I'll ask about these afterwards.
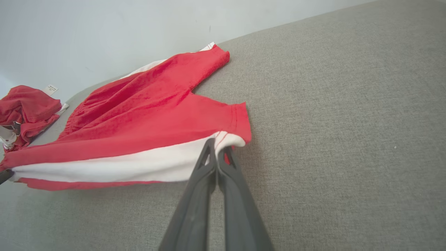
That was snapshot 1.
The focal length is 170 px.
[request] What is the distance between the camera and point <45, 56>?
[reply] Approx. 70.2 centimetres
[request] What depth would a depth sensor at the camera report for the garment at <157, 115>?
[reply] Approx. 25.2 centimetres
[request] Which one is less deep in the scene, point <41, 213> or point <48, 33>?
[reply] Point <41, 213>
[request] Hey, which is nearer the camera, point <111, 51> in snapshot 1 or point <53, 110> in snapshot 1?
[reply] Point <53, 110> in snapshot 1
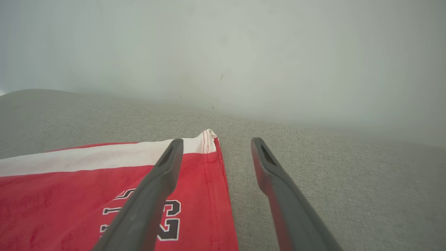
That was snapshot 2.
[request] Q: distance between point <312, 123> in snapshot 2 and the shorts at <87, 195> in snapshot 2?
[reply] Approx. 40.2 centimetres
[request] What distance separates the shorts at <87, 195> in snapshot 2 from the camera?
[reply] Approx. 15.4 centimetres
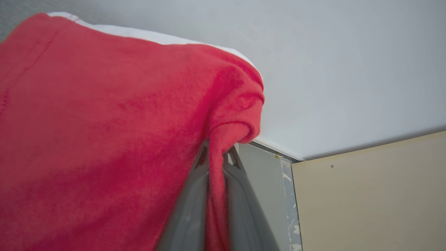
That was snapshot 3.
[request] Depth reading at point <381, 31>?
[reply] Approx. 28.8 centimetres
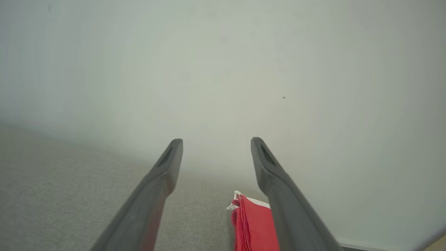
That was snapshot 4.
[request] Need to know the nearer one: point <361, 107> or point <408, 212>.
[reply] Point <361, 107>
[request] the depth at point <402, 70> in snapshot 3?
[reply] Approx. 35.3 centimetres
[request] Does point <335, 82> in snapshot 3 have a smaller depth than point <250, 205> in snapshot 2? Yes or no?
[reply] No
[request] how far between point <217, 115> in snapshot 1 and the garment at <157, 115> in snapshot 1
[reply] Approx. 9.7 centimetres
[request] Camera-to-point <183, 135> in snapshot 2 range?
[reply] Approx. 23.6 centimetres
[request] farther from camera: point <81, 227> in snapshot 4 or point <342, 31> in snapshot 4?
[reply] Point <342, 31> in snapshot 4
